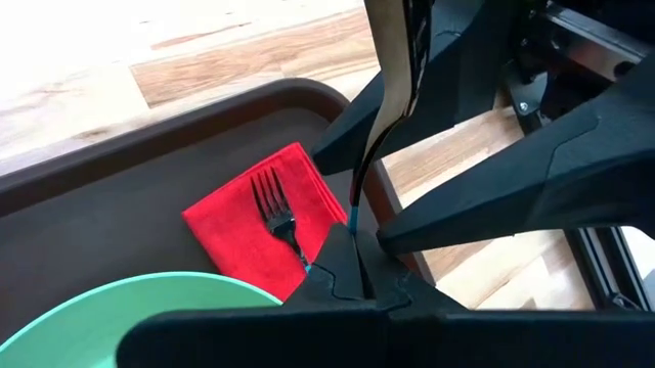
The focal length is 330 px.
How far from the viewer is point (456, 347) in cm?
4.0

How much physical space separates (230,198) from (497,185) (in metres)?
0.232

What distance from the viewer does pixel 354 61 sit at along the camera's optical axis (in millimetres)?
333

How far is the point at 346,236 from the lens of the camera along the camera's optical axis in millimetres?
97

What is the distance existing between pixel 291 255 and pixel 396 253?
8.39 inches

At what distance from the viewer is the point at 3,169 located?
0.230m

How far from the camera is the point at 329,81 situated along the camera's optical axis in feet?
1.057

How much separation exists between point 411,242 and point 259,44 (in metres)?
0.274

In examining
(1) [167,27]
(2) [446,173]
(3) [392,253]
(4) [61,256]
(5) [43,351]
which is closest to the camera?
(3) [392,253]

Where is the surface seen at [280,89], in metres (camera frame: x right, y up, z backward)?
(-0.042, 0.084, -0.284)

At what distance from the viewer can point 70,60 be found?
24.8cm

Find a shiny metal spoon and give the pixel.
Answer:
(388,72)

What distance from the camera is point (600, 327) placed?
0.115ft

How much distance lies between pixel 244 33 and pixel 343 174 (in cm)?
15.6

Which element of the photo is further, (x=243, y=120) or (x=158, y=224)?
(x=243, y=120)

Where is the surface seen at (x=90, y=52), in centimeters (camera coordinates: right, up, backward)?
(-18.5, 10.4, -25.3)

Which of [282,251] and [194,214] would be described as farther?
[282,251]

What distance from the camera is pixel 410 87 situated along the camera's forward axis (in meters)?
0.072
